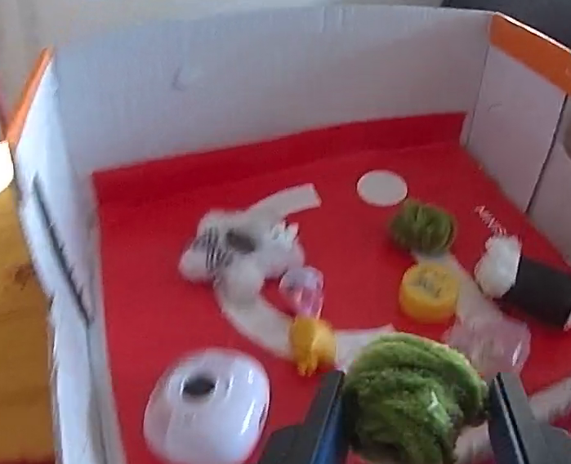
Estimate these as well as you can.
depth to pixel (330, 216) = 304 millimetres
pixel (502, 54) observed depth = 300 millimetres
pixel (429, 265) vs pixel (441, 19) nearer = Pixel (429, 265)
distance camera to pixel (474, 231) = 291 millimetres
